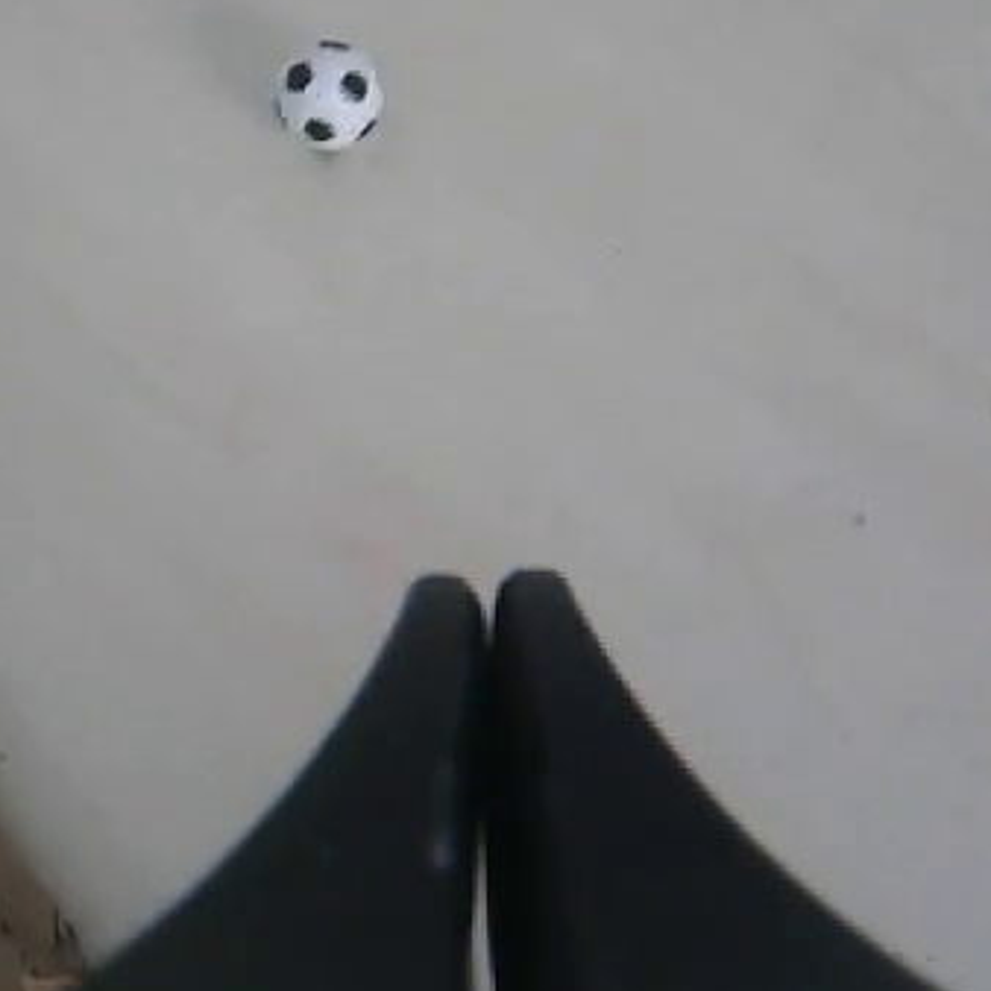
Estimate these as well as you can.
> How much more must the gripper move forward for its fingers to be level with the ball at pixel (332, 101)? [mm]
358 mm
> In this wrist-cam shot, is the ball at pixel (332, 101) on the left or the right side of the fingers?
left
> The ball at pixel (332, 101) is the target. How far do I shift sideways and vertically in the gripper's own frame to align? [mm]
left: 50 mm, then down: 33 mm
